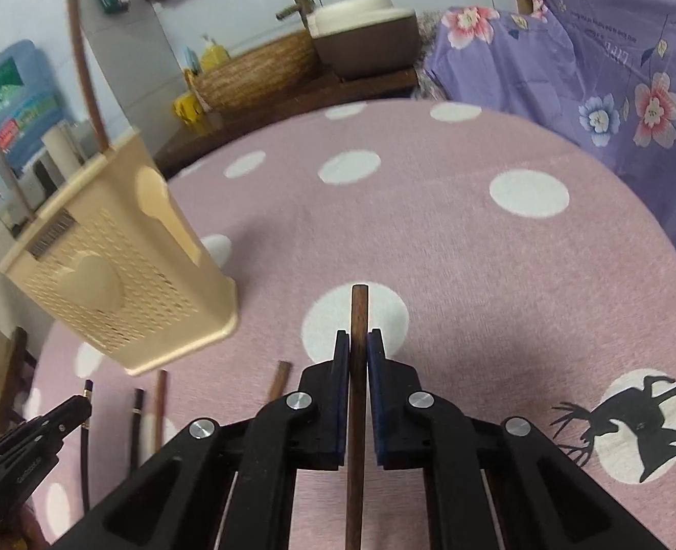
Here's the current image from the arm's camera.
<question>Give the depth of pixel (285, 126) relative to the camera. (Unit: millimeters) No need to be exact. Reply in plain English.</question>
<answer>By my estimate, pixel (285, 126) is 503 millimeters from the camera.</answer>
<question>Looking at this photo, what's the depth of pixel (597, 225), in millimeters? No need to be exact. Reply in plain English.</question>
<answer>From the viewpoint of this photo, pixel (597, 225) is 177 millimeters away.</answer>
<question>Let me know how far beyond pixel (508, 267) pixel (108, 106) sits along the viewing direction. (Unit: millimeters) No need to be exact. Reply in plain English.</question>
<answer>Depth-wise, pixel (108, 106) exceeds pixel (508, 267) by 462 millimeters.</answer>
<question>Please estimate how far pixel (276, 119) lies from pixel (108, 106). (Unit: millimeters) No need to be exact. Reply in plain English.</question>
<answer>In the real scene, pixel (276, 119) and pixel (108, 106) are separated by 567 millimeters, point to point.</answer>
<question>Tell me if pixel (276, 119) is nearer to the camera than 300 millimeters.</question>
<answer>no</answer>
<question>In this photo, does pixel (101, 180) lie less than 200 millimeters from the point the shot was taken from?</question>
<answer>yes</answer>
